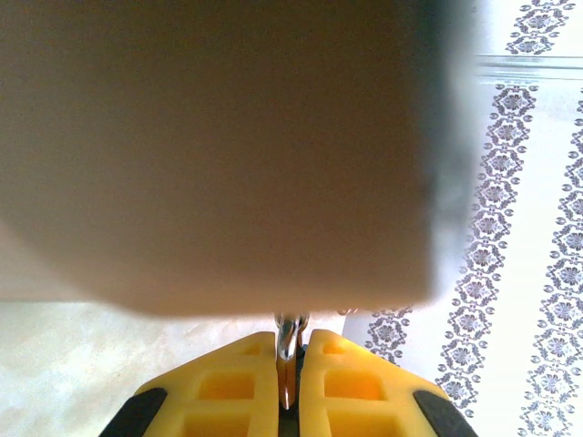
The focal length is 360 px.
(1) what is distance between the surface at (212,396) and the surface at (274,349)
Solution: 16 millimeters
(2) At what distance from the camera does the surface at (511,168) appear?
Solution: 650 millimeters
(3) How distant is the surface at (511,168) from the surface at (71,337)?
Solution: 730 millimeters
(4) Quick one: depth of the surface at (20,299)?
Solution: 107 millimeters
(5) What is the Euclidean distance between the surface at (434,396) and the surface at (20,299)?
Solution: 115 millimeters
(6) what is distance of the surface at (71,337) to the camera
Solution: 126 millimeters
